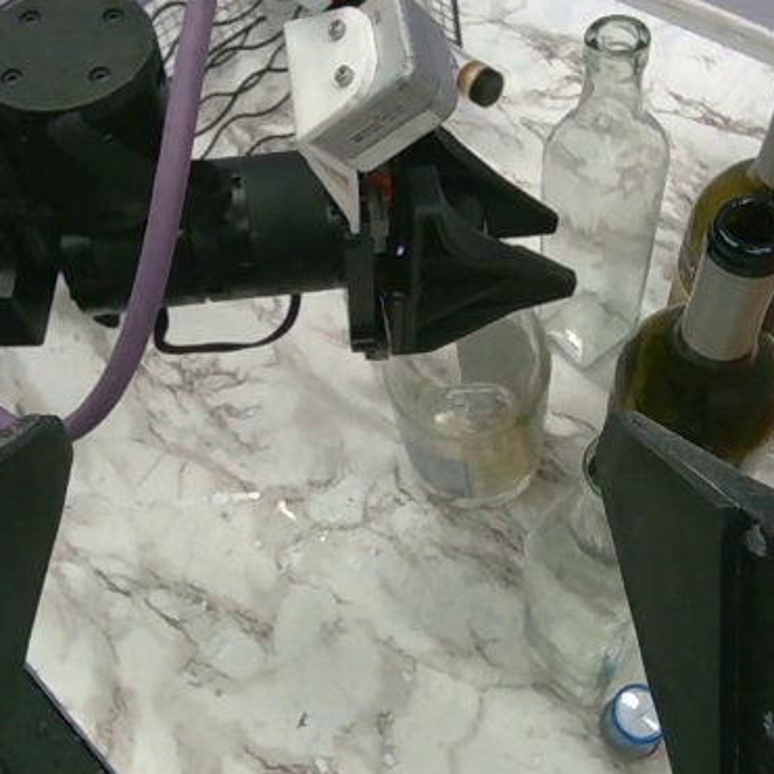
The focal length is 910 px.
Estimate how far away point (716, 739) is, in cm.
10.1
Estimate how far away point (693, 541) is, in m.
0.107
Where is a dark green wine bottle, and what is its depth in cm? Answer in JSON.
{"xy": [704, 364], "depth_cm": 36.4}
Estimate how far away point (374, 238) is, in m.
0.325
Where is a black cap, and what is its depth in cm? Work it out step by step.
Pixel: (752, 226)
Edge pixels: (742, 277), (762, 196)
Span in pixels = sqrt((762 - 742)^2 + (277 - 196)^2) = 83 px
Actual span: about 2.9 cm
Depth = focal length * actual span / span in pixels = 910 * 2.9 / 83 = 31.8 cm
